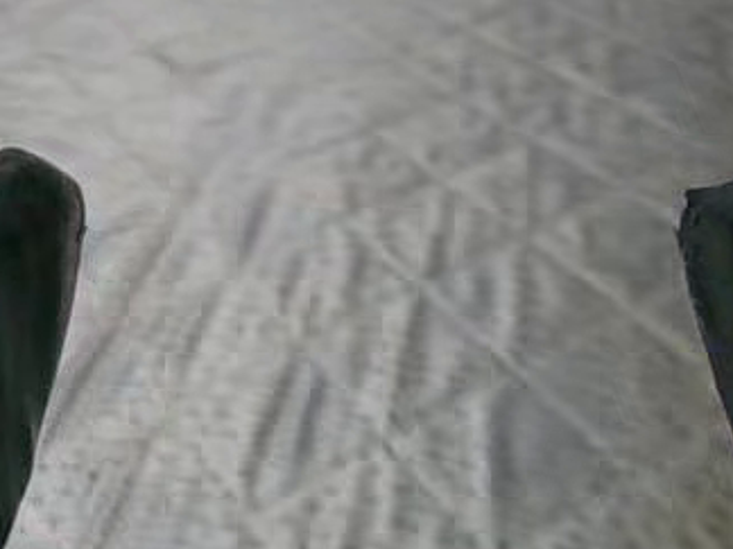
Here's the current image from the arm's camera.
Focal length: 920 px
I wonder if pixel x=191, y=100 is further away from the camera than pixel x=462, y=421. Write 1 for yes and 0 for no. 1
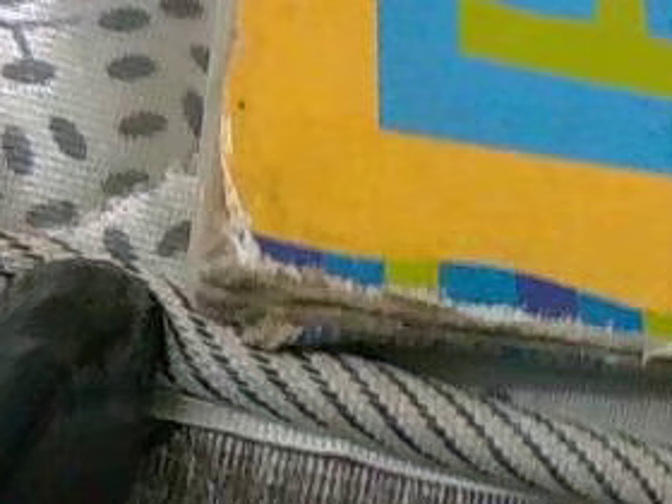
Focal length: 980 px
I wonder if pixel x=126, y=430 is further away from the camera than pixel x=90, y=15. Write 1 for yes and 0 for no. 0
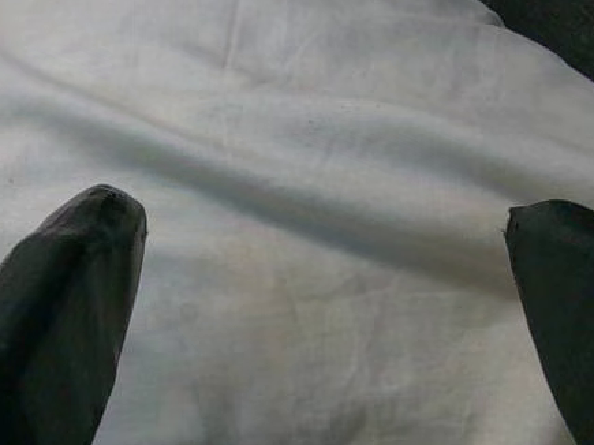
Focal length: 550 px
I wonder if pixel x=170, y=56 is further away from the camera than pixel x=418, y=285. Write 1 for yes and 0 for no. 1
